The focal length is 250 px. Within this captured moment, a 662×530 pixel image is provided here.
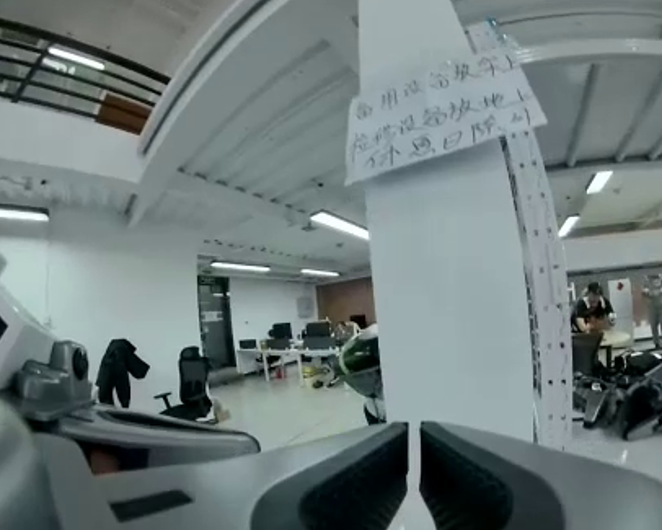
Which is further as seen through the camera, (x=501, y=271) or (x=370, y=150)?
(x=370, y=150)

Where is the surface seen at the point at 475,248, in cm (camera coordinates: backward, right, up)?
(-27.5, 17.8, 2.5)

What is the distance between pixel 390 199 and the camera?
364 mm

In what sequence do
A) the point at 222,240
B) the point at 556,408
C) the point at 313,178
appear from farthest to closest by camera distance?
the point at 222,240
the point at 313,178
the point at 556,408

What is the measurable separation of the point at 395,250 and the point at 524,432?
309 mm

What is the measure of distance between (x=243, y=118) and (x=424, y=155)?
80.36 inches

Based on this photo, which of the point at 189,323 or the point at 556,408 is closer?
the point at 556,408

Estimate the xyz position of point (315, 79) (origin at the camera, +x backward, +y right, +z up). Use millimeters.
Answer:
(-1549, -172, 1246)

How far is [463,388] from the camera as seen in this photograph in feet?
0.85

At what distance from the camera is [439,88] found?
1.077ft

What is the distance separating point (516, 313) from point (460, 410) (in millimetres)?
151

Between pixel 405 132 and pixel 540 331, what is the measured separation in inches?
14.42

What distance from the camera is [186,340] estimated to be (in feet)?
11.05

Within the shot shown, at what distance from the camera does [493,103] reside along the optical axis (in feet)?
0.87

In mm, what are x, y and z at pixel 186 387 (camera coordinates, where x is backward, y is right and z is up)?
(-2804, -1857, -1401)

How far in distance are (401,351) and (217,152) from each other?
2.55m

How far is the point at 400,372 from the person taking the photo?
324 millimetres

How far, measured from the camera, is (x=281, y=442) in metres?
2.64

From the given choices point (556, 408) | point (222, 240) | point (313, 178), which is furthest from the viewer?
point (222, 240)

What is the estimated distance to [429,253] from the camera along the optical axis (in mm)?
315

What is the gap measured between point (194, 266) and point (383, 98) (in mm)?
3908

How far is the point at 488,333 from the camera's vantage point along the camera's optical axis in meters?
0.25

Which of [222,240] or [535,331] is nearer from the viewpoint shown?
[535,331]
